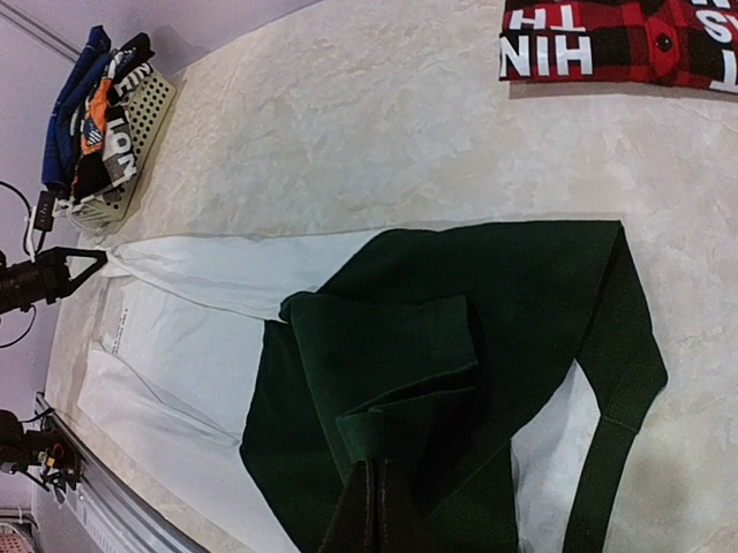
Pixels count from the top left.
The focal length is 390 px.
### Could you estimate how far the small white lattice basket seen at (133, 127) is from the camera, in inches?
21.7 in

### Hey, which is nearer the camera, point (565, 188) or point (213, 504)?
point (565, 188)

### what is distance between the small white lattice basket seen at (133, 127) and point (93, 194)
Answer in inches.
5.7 in

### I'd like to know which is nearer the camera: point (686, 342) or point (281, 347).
point (686, 342)

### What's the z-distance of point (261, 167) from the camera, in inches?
16.1 in

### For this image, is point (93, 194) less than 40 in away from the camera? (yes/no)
yes

